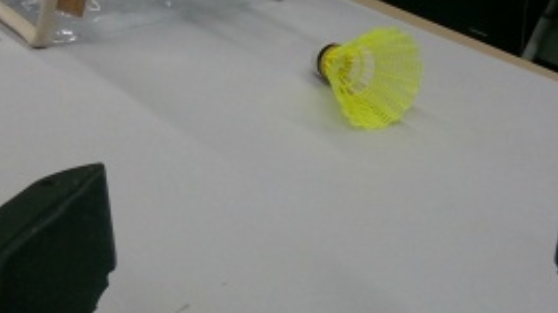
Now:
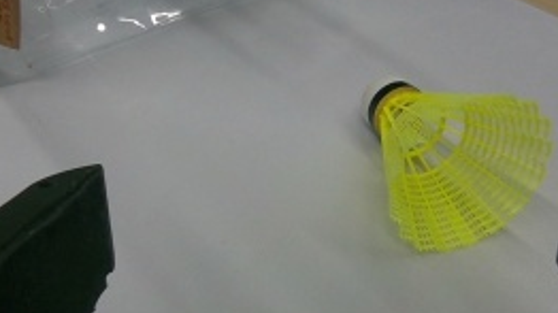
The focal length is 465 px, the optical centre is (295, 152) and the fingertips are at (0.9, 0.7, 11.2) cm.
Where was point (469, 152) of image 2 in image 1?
[378, 81]
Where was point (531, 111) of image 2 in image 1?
[409, 42]
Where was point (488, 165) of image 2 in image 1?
[389, 86]
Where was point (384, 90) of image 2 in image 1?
[326, 47]
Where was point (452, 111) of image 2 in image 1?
[366, 54]
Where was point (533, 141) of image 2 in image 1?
[412, 64]
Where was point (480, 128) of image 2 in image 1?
[383, 64]
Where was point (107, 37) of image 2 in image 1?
[131, 23]
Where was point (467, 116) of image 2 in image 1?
[375, 55]
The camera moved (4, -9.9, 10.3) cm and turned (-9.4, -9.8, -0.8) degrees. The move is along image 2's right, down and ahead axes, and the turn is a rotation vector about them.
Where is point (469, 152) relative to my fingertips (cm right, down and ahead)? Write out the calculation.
Match in image 1: (378, 81)
Lens distortion: small
With the camera's turn undone = (378, 81) rotated by (9.4, 9.8, 0.8) degrees = (471, -4)
Parallax in y = -4 - 152 = -156 px
Pixels from centre = -4 - 152 = -156 px
Depth = (focal length * move down - pixels from centre * move ahead) / parallax = (465 * (-9.9) - (-156) * 10.3) / (-156) = (-4603.5 - (-1606.8)) / (-156) = -2996.7 / (-156) = 19.2 cm
Right of the camera = (x - centre x) * depth / focal length = (469 - 295) * 19.2 / 465 = 7.2 cm
Down from the camera = (y - centre y) * depth / focal length = (152 - 152) * 19.2 / 465 = 0.0 cm
From the fingertips = (right, down, depth) - fingertips = (7.2, 0.0, 19.2) - (0.9, 0.7, 11.2) = (6.3, -0.7, 8.0) cm
Is that point where the fingertips would close? no
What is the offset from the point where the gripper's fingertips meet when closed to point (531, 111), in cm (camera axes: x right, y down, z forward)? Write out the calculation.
Match in image 1: (409, 42)
Lens distortion: small
With the camera's turn undone = (409, 42) rotated by (9.4, 9.8, 0.8) degrees = (510, -50)
Parallax in y = -50 - 111 = -161 px
Pixels from centre = -50 - 152 = -202 px
Depth = (focal length * move down - pixels from centre * move ahead) / parallax = (465 * (-9.9) - (-202) * 10.3) / (-161) = (-4603.5 - (-2080.6)) / (-161) = -2522.9 / (-161) = 15.7 cm
Right of the camera = (x - centre x) * depth / focal length = (531 - 295) * 15.7 / 465 = 8.0 cm
Down from the camera = (y - centre y) * depth / focal length = (111 - 152) * 15.7 / 465 = -1.4 cm
From the fingertips = (right, down, depth) - fingertips = (8.0, -1.4, 15.7) - (0.9, 0.7, 11.2) = (7.1, -2.1, 4.5) cm
Is that point where the fingertips would close? no
